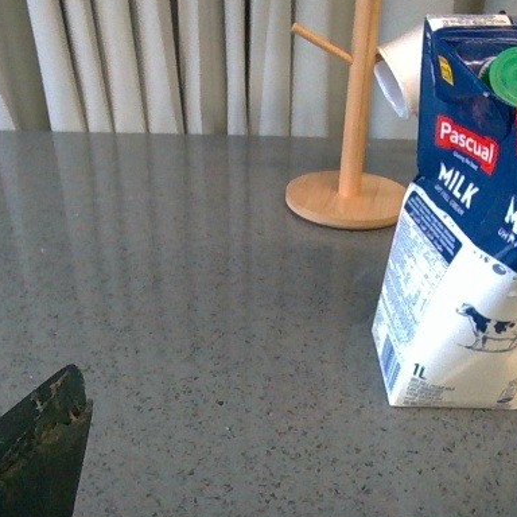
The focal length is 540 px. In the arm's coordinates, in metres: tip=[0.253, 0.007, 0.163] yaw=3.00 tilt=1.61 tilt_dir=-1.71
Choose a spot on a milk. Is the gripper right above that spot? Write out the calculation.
Milk: pixel (475, 213)
Where the gripper would land: below the picture
Offset right in the picture ~ 0.094 m
Offset up in the picture ~ 0.147 m
Picture right, in the arm's axes = (cos(yaw), sin(yaw)) = (cos(3.00), sin(3.00)) = (-0.990, 0.141)
Picture up, in the arm's axes = (-sin(yaw), cos(yaw)) = (-0.141, -0.990)
Move = offset right * picture right + offset up * picture up = 0.094 * (-0.990, 0.141) + 0.147 * (-0.141, -0.990) = (-0.114, -0.132) m
Target = tip + move = (0.253, 0.007) + (-0.114, -0.132) = (0.139, -0.125) m
Distance to move = sqrt((-0.114)**2 + (-0.132)**2) = 0.174 m
Lined up (within 0.02 m)? 0.174 >= 0.02, so no
